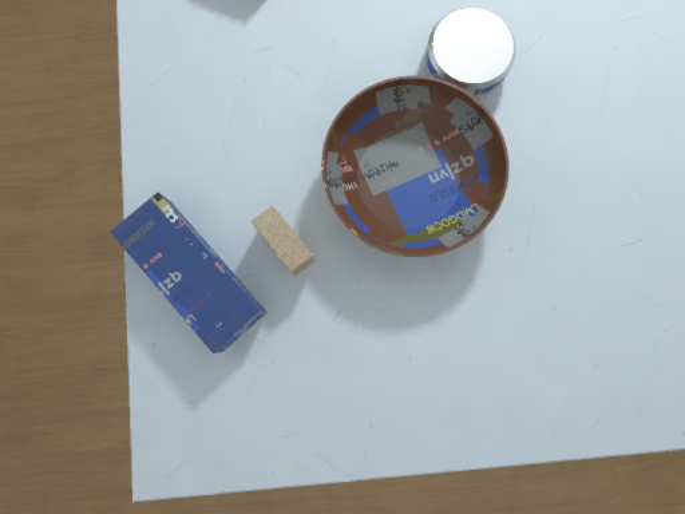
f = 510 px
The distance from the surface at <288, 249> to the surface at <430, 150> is 17.5 centimetres.
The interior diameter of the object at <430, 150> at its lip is 16.3 centimetres.
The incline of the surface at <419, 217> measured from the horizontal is 0 deg.
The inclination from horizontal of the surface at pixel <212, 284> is 0 deg.
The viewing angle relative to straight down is 8 deg.
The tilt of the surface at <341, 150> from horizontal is 50 deg.
